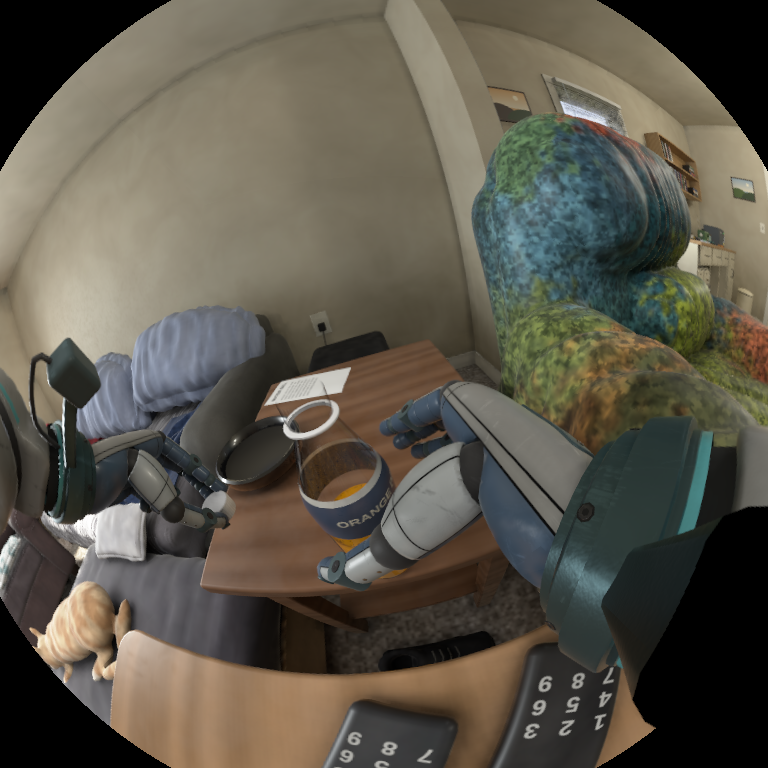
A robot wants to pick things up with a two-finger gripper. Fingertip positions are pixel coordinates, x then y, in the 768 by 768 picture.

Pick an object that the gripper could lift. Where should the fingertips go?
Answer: [[289, 473], [368, 433]]

